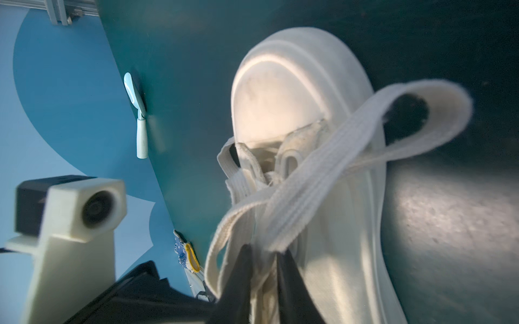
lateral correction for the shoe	right
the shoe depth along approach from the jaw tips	18 mm
